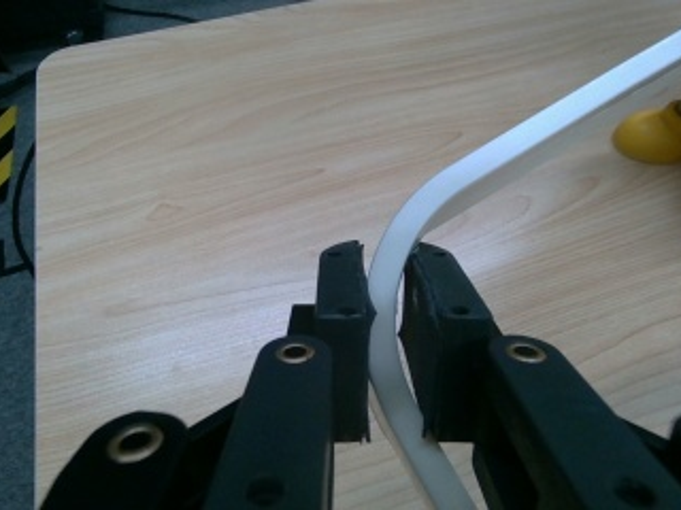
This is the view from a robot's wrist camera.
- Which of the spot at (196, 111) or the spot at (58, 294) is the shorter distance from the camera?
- The spot at (58, 294).
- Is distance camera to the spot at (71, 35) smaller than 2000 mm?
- Yes.
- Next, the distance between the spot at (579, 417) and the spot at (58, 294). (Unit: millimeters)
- 272 mm.
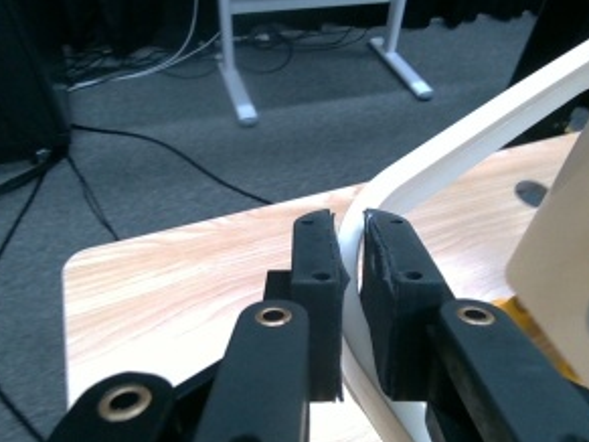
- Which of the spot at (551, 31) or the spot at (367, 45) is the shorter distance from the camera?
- The spot at (551, 31).
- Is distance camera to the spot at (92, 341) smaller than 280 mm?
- No.
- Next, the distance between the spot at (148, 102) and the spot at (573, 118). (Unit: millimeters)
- 1652 mm.
